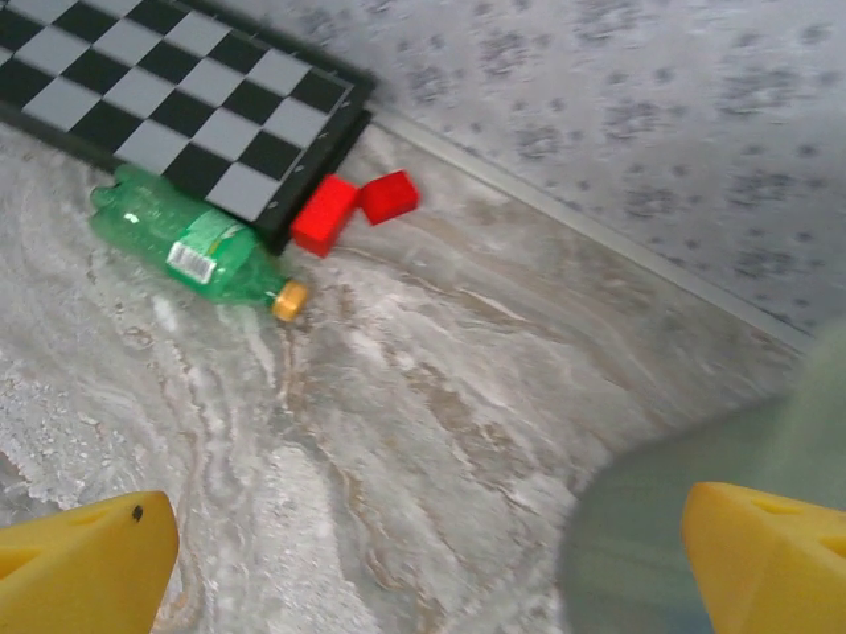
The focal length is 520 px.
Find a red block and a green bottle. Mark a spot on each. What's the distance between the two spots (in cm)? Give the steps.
Red block: at (315, 230), depth ≈ 40.6 cm
Green bottle: at (206, 250), depth ≈ 35.5 cm
Difference in the image plane ≈ 6.8 cm
Depth difference = 40.6 - 35.5 = 5.1 cm
Total distance = sqrt(difference in the image plane^2 + depth difference^2) = sqrt(6.8^2 + 5.1^2) = 8.5 cm
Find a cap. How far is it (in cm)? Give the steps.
Position in the image: (288, 303)
Edges: (279, 319), (301, 282)
Size in the image = sqrt((301 - 279)^2 + (319 - 282)^2) = 43 px
Real size ≈ 3.1 cm
Distance = focal length * real size / size in the image = 520 * 3.1 / 43 = 37.5 cm
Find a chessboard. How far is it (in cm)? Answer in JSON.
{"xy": [194, 95], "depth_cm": 42.3}
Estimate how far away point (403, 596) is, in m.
0.347
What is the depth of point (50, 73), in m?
0.408
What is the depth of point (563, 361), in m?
0.433
